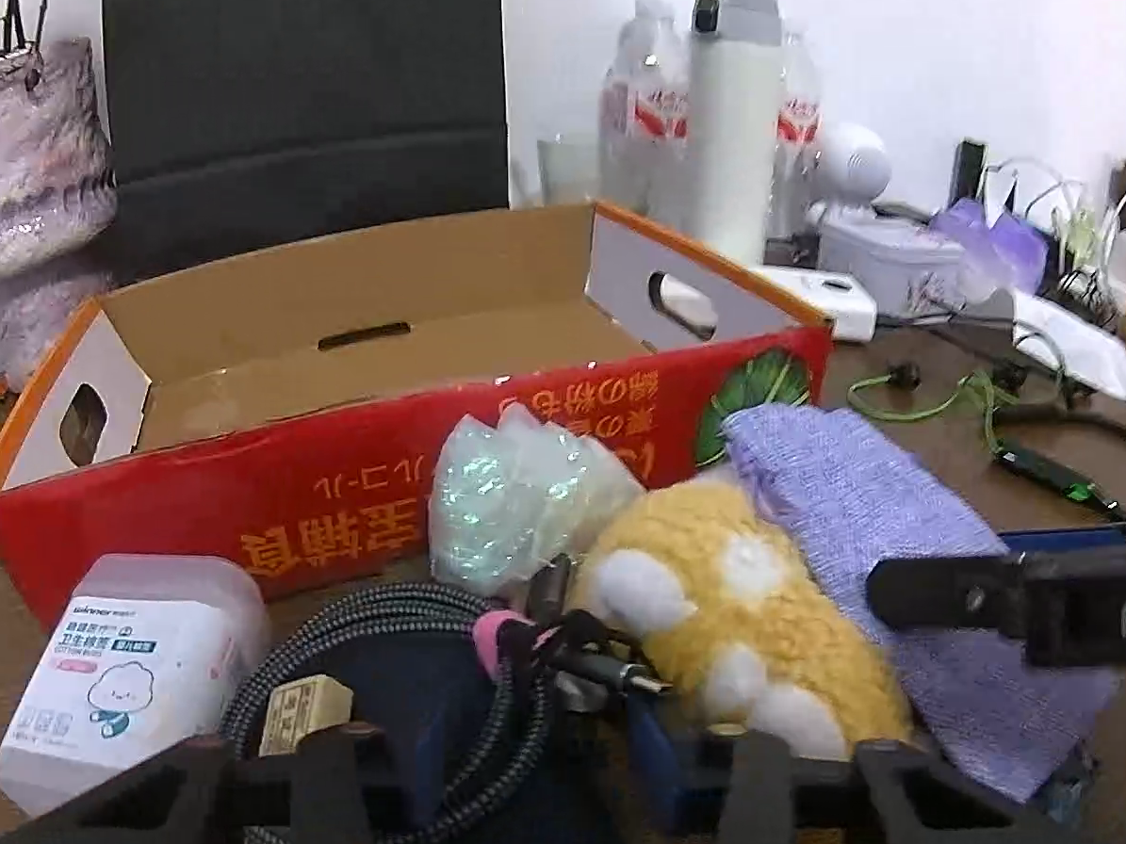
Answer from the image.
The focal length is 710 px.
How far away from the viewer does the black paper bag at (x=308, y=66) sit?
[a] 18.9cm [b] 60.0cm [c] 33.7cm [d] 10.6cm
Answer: [c]
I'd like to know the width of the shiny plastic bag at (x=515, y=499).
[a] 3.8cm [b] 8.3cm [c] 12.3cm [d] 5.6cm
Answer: [d]
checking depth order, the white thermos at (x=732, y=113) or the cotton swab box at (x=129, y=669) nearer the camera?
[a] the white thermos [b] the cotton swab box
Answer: [b]
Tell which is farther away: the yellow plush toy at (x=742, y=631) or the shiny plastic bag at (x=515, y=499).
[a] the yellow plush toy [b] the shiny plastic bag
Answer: [b]
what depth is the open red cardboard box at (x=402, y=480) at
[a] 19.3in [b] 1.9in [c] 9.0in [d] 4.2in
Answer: [c]
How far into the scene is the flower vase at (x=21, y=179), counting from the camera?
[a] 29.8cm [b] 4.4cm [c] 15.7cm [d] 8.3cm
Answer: [a]
